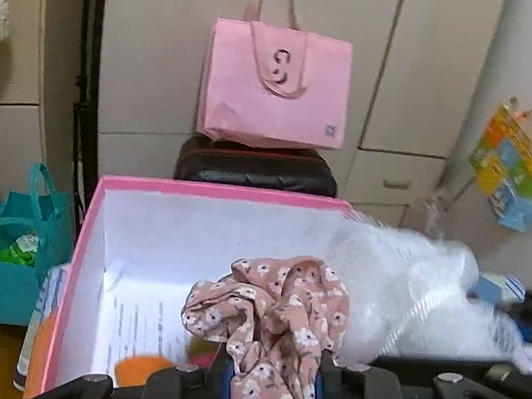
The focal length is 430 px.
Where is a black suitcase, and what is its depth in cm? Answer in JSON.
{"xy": [221, 162], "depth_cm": 89.4}
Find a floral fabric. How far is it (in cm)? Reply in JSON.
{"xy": [274, 313], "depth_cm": 13.3}
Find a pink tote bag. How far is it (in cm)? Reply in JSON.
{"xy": [274, 87], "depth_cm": 87.3}
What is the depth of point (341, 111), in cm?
91.9
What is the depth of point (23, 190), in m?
1.075
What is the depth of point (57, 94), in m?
1.020
